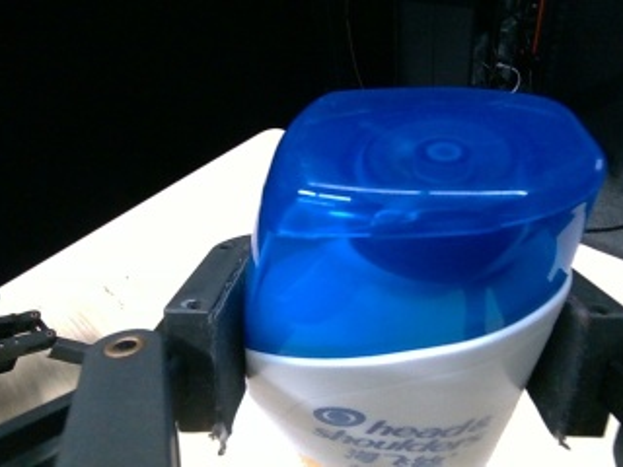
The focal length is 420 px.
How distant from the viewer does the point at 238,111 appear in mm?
1180

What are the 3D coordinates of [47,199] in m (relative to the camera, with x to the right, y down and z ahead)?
(-0.568, -0.074, 0.942)

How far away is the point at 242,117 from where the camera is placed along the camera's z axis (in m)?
1.198

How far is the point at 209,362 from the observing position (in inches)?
2.79

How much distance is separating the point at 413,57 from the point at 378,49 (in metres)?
0.163

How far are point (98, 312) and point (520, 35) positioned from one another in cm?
163.0

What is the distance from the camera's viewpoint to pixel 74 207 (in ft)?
3.236

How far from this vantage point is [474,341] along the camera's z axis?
2.52 inches

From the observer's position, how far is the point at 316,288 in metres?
0.065

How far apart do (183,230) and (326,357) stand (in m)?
0.483

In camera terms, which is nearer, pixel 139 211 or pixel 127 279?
pixel 127 279

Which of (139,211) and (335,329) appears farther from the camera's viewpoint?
(139,211)

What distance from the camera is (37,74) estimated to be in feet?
2.742

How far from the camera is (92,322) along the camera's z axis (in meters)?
0.442

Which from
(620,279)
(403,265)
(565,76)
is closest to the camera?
(403,265)

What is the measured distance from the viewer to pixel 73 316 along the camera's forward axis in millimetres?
454

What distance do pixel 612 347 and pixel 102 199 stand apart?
1099 millimetres

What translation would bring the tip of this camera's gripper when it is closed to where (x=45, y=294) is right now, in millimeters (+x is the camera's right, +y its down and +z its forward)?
(-312, 62, 377)

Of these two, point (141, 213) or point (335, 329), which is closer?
point (335, 329)

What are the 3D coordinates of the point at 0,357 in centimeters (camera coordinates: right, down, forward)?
(-24.9, 9.9, 35.2)

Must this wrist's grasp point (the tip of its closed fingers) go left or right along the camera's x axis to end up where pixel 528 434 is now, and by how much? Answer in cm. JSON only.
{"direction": "right", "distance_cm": 13.4}

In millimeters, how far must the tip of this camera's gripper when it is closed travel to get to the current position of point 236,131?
1154

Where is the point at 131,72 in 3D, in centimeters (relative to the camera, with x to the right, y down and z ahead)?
(-39.4, -35.3, 94.8)

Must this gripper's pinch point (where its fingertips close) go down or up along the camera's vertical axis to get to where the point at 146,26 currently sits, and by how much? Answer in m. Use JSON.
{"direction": "up", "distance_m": 0.453}

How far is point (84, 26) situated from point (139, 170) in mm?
326

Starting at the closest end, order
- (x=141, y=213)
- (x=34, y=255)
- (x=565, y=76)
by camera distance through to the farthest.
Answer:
(x=141, y=213) → (x=34, y=255) → (x=565, y=76)

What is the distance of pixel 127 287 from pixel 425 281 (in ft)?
1.532
